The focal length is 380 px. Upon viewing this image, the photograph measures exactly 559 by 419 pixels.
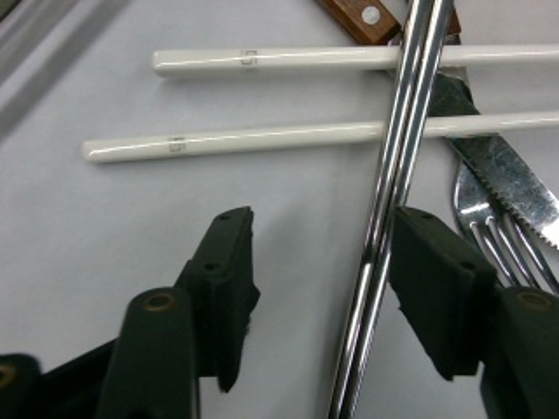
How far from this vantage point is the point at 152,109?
0.425 feet

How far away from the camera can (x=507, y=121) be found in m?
0.122

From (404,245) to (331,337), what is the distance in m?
0.053

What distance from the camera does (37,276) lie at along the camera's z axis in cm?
12.7

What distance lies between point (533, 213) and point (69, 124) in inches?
6.31

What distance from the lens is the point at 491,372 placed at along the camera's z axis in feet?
0.214

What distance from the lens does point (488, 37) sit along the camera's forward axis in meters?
0.133

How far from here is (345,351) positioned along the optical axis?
5.00 inches

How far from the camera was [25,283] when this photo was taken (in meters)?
0.127

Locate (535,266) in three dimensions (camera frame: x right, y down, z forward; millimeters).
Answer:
(91, 20, 131)

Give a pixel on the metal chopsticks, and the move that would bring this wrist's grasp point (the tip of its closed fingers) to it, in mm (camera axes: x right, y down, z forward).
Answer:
(393, 166), offset (18, -18, -9)

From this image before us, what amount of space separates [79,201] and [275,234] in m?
0.067

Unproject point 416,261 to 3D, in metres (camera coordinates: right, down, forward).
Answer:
(0.032, 0.012, 0.086)

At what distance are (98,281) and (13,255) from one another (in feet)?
0.097

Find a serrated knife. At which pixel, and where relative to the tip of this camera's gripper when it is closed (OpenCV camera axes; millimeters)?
(517,185), offset (67, -15, 14)

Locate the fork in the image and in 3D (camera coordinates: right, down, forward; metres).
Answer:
[488, 233], at (0.073, 0.008, 0.129)

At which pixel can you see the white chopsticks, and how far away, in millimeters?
(271,133), 126 millimeters

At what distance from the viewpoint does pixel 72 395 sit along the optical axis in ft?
0.198
